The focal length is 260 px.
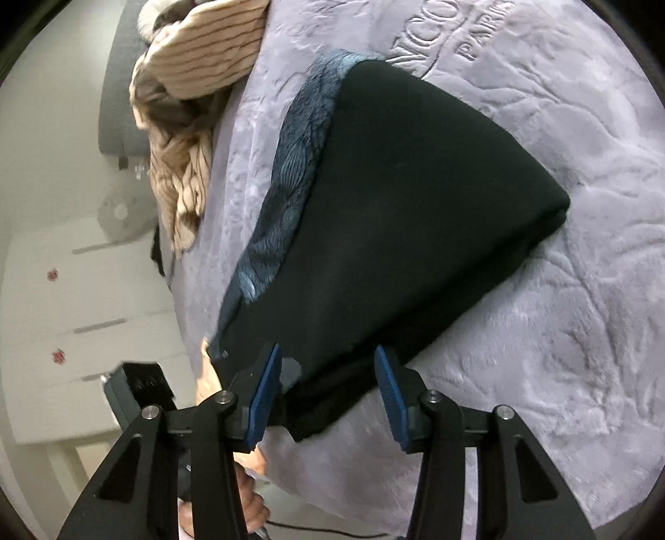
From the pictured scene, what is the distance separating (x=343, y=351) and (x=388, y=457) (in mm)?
111

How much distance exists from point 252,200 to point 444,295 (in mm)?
224

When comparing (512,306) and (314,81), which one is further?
(314,81)

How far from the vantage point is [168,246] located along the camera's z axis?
3.069 ft

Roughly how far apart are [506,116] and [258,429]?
0.16 meters

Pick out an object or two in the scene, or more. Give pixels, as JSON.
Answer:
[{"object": "pants", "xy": [407, 216]}]

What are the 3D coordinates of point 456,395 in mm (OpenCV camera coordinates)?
(63, 54, 104)

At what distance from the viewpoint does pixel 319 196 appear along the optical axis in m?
0.15

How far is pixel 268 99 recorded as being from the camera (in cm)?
18.7

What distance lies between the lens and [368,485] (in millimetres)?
198

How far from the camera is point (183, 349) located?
5.488 ft

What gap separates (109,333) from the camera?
1.36 m

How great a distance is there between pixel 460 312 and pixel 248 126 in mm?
290

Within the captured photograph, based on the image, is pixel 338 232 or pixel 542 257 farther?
pixel 338 232

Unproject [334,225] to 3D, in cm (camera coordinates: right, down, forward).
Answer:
(0.4, -3.3, 14.1)

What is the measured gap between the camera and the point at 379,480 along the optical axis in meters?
0.18

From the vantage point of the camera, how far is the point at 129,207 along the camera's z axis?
1566 mm

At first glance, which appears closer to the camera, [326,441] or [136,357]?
[326,441]
